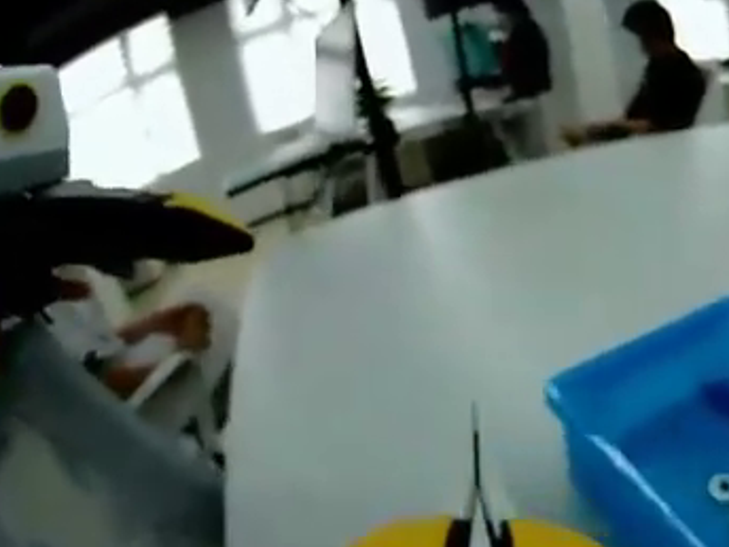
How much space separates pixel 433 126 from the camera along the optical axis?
6.528 ft

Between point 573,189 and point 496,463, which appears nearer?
point 496,463

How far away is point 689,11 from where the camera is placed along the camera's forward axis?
3.56 meters

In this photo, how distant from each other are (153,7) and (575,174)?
172.83 inches

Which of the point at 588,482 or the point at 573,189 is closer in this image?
the point at 588,482

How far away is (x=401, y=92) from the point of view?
399.9 cm

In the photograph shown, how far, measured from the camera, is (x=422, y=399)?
0.878ft

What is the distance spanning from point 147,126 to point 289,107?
4.631 feet

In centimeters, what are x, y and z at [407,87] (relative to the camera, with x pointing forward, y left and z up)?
(399.3, -33.9, 175.1)

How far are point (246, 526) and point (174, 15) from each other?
14.834 feet

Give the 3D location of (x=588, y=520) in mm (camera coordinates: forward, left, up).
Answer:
(154, -90, -107)

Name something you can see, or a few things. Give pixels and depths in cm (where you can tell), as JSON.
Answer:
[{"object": "blue container", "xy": [638, 395], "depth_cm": 17.6}, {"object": "tweezers", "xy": [473, 475]}]

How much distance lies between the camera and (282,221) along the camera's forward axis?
415.5 centimetres

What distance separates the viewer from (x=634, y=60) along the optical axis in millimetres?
3079

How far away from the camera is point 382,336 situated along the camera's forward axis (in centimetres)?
35.3

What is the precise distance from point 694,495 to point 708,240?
0.973 ft

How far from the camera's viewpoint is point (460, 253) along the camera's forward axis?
0.46 m

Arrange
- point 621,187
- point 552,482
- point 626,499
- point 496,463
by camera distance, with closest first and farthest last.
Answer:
point 626,499
point 552,482
point 496,463
point 621,187
